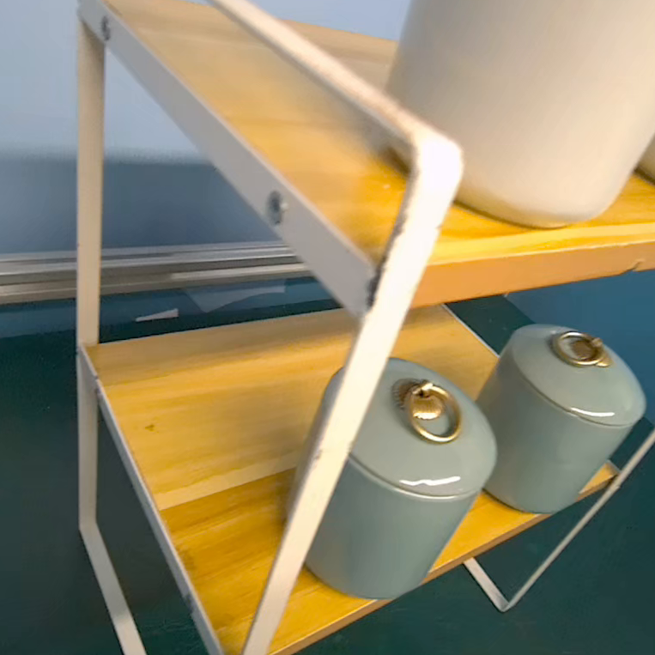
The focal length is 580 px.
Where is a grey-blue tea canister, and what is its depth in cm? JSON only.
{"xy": [560, 400], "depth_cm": 27.7}
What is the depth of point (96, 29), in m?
0.22
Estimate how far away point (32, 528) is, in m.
0.40
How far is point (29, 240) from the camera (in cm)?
52.8
